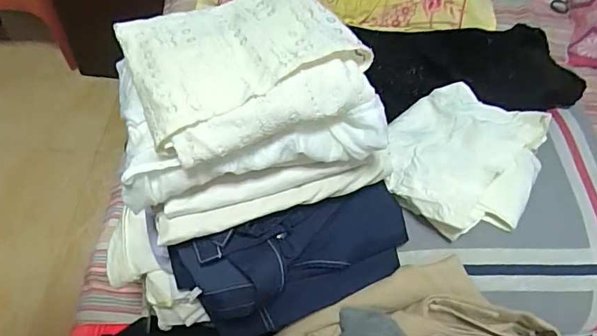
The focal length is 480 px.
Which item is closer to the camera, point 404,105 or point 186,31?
point 186,31

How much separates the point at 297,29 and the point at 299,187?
15.5 cm

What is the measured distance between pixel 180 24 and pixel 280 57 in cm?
12.6

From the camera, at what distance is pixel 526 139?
585mm

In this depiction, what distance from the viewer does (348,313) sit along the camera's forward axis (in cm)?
53.5

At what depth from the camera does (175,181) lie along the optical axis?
433 mm

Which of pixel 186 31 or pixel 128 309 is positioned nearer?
pixel 186 31

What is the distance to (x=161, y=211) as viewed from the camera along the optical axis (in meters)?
0.467

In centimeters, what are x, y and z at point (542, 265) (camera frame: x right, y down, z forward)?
(28.2, 11.3, 55.3)

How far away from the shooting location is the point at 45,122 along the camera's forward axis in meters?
1.592

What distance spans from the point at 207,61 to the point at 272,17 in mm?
82

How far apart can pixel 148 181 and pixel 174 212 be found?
4.9 cm

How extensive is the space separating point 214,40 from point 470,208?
0.331m

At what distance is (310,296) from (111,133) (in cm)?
116.8

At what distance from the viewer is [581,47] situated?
1137 millimetres

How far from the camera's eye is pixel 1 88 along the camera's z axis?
170.1cm

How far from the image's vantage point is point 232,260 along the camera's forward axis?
48.6 centimetres

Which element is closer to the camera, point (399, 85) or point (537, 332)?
point (537, 332)

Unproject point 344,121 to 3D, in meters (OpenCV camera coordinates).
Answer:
(0.043, -0.043, 0.445)

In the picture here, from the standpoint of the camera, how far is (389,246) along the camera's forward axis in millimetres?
535

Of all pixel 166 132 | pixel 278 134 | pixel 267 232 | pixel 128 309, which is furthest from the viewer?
pixel 128 309

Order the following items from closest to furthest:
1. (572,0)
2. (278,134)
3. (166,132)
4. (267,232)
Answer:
(166,132), (278,134), (267,232), (572,0)

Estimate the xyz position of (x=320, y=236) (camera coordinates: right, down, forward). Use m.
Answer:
(0.023, 0.073, 0.513)
